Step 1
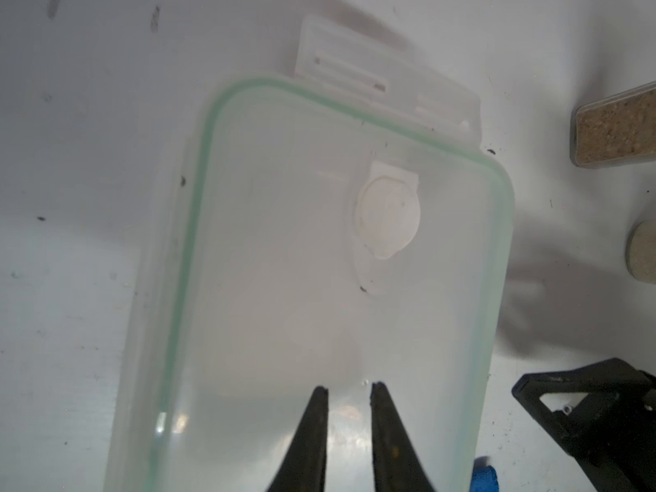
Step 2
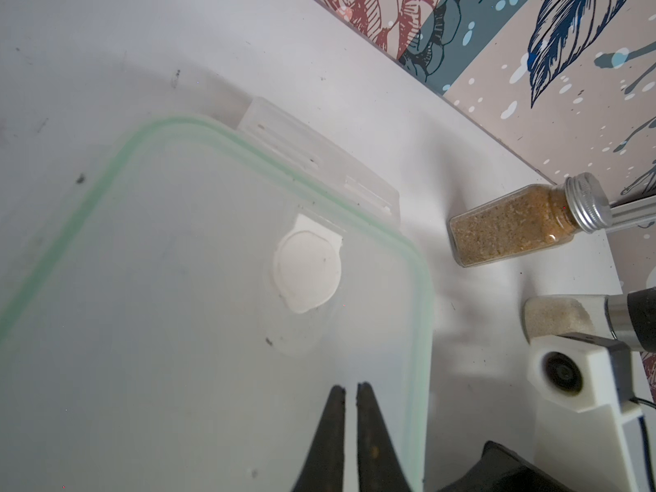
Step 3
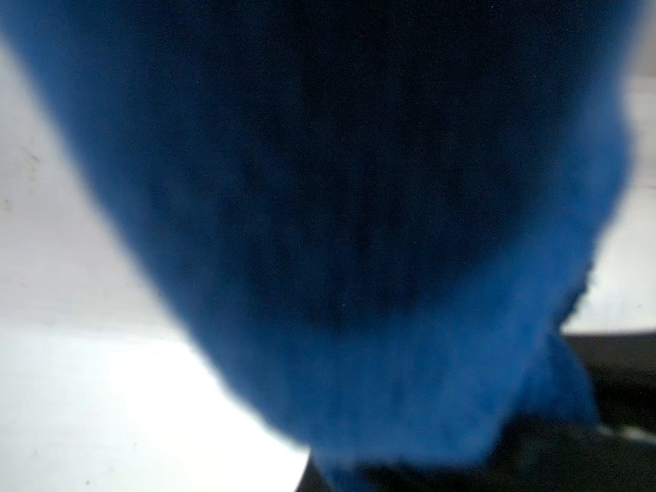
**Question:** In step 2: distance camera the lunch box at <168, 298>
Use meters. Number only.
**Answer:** 0.146

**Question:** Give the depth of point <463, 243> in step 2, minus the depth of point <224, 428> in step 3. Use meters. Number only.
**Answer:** 0.127

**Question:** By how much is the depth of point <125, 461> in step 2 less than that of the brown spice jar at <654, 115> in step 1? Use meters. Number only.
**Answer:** 0.058

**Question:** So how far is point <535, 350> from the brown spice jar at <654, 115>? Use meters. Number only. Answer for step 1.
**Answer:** 0.191

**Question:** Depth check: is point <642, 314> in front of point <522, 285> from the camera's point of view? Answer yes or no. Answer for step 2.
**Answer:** Yes.

